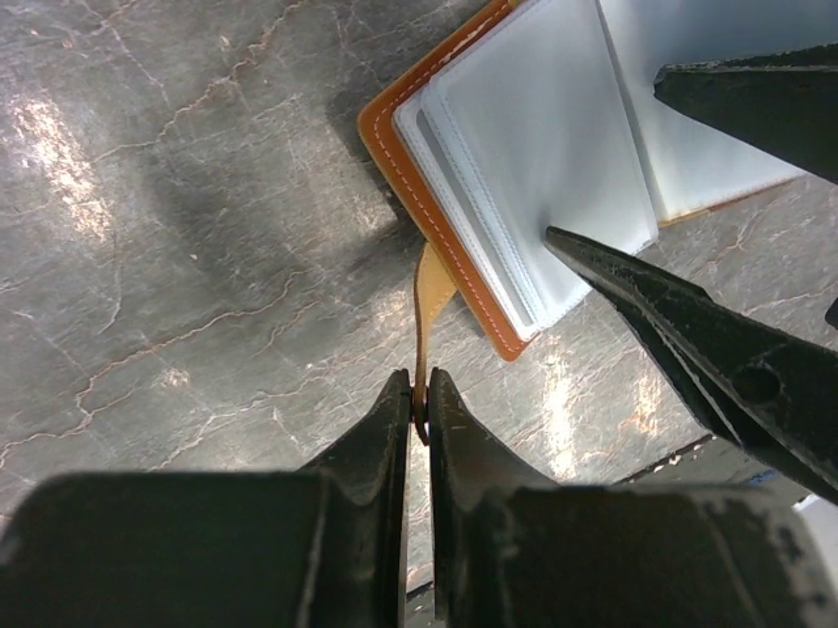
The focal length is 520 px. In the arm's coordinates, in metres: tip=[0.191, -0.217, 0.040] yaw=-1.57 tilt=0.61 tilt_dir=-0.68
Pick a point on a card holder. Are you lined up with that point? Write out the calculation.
Card holder: at (428, 198)
Going straight down, the gripper lands at: (383, 340)
Error right in the image ≈ 0.009 m
Error up in the image ≈ 0.050 m
Image right, in the arm's axes = (cos(yaw), sin(yaw)) = (cos(-1.57), sin(-1.57)) = (0.001, -1.000)
Image up, in the arm's axes = (-sin(yaw), cos(yaw)) = (1.000, 0.001)
Move = error right * image right + error up * image up = 0.009 * (0.001, -1.000) + 0.050 * (1.000, 0.001) = (0.050, -0.009) m
Target = tip + move = (0.191, -0.217) + (0.050, -0.009) = (0.241, -0.226) m
Distance to move = sqrt(0.050^2 + (-0.009)^2) = 0.051 m
Lined up (within 0.02 m)? 0.051 >= 0.02, so no
